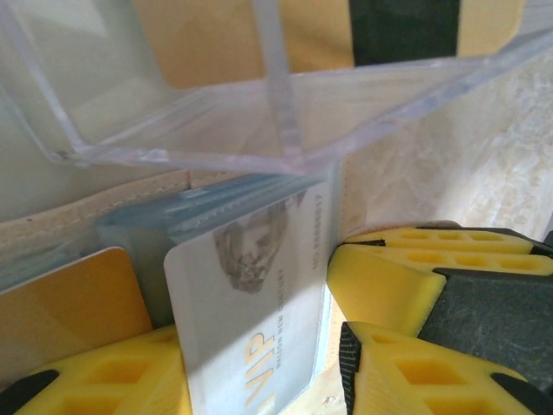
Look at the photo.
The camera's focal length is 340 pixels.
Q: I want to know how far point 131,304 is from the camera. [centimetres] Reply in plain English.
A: The estimated depth of point 131,304 from the camera is 7.5 centimetres.
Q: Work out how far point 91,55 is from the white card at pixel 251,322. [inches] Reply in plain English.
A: Taking depth into account, point 91,55 and the white card at pixel 251,322 are 2.7 inches apart.
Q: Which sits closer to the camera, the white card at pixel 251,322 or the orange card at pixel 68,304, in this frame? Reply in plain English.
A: Between the white card at pixel 251,322 and the orange card at pixel 68,304, the lens is nearest to the orange card.
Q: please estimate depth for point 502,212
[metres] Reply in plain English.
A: Looking through the camera, point 502,212 is about 0.274 metres away.
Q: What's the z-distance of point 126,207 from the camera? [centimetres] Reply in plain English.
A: The range from the camera to point 126,207 is 7.3 centimetres.
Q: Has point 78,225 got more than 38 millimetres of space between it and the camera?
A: yes
